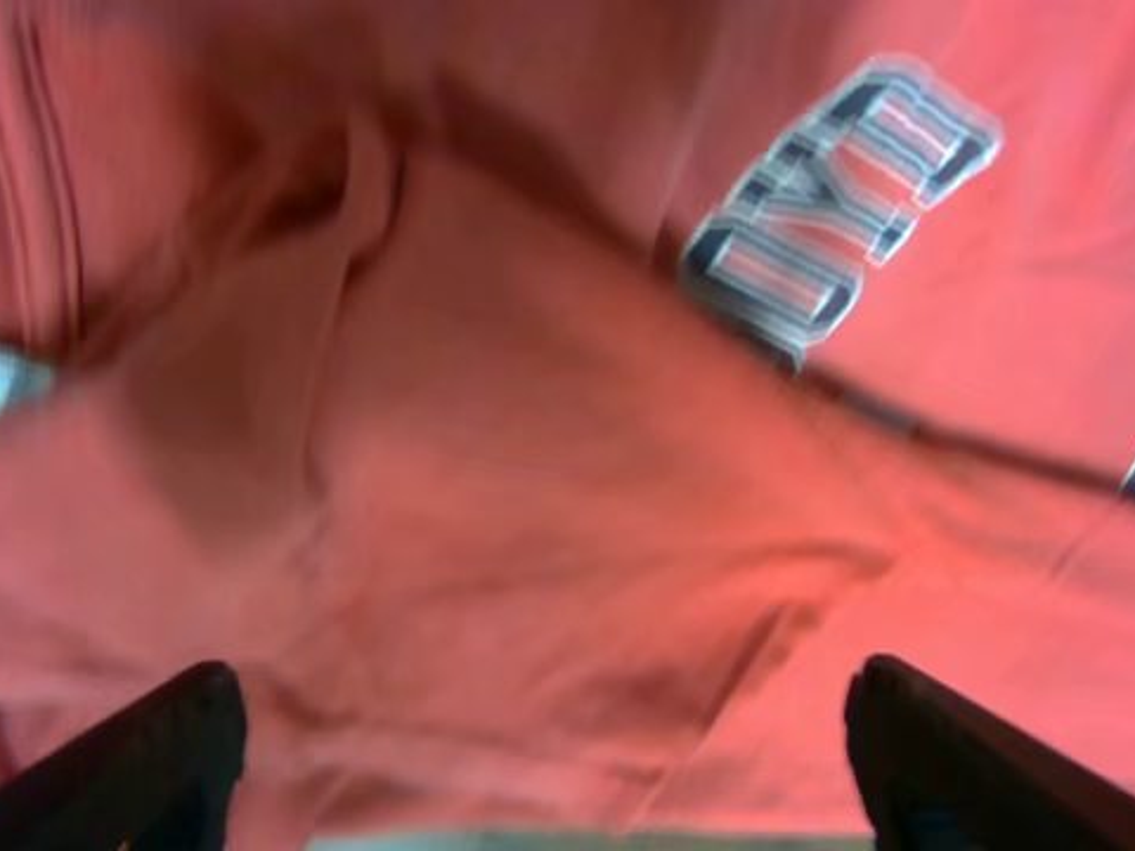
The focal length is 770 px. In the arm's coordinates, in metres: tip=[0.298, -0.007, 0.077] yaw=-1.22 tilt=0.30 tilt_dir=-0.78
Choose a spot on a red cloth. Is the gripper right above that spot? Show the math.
Red cloth: pixel (407, 471)
Spot straight below the gripper: (453, 487)
Offset right in the picture ~ -0.009 m
Offset up in the picture ~ 0.005 m
Picture right, in the arm's axes = (cos(yaw), sin(yaw)) = (cos(-1.22), sin(-1.22)) = (0.344, -0.939)
Picture up, in the arm's axes = (-sin(yaw), cos(yaw)) = (0.939, 0.344)
Move = offset right * picture right + offset up * picture up = -0.009 * (0.344, -0.939) + 0.005 * (0.939, 0.344) = (0.002, 0.010) m
Goal = tip + move = (0.298, -0.007) + (0.002, 0.010) = (0.300, 0.003) m
Distance to move = sqrt(0.002**2 + 0.010**2) = 0.010 m
Lined up (within 0.02 m)? 0.010 < 0.02, so yes
